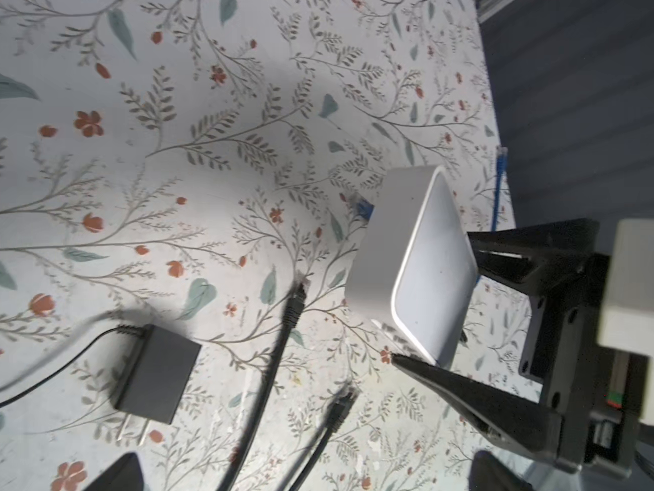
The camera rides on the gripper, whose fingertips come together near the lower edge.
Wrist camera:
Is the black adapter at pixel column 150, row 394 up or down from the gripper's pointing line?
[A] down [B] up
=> [A] down
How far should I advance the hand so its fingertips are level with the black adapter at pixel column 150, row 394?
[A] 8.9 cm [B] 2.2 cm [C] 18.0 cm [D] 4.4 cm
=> [A] 8.9 cm
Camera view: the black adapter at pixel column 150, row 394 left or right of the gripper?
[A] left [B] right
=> [A] left
